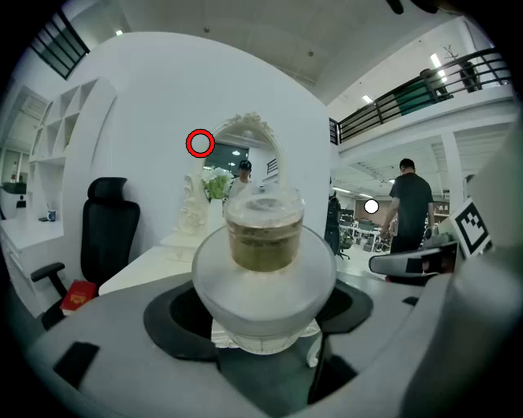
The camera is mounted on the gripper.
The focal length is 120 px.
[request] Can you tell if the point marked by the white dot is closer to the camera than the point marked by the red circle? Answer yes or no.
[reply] No.
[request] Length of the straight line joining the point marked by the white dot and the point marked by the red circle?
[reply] 610.0cm.
